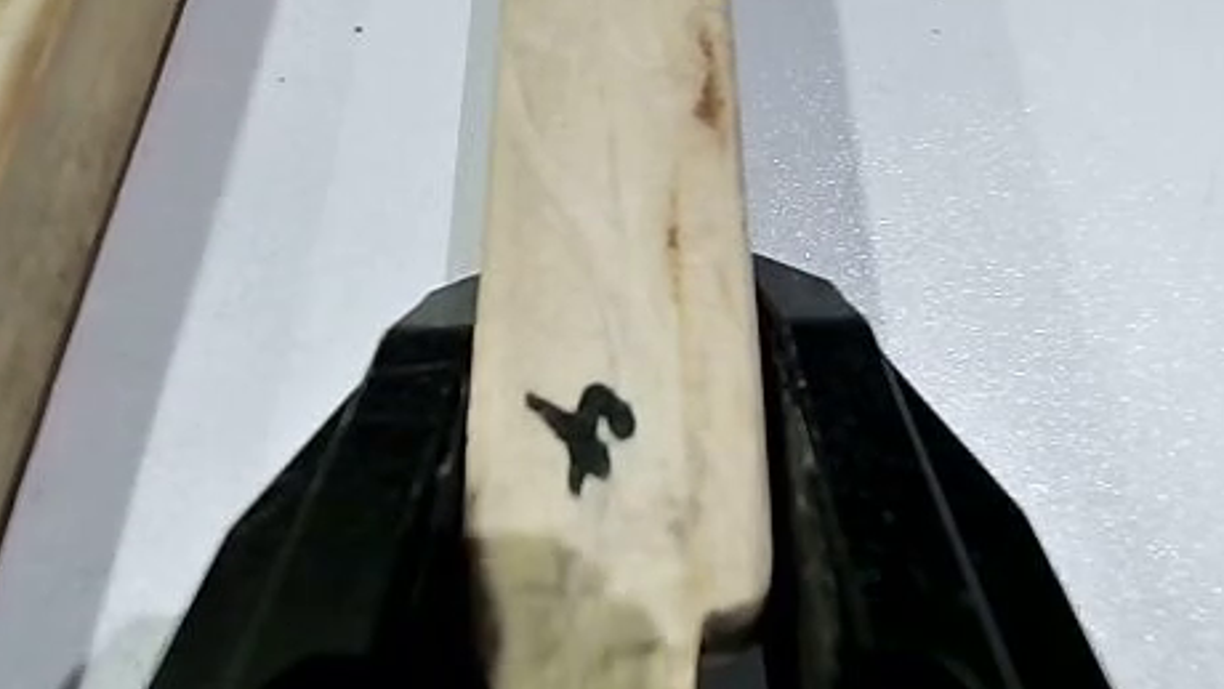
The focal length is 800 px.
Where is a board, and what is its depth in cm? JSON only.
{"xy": [615, 450], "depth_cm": 6.4}
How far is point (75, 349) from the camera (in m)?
0.099
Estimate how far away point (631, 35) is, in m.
0.082
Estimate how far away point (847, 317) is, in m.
0.076
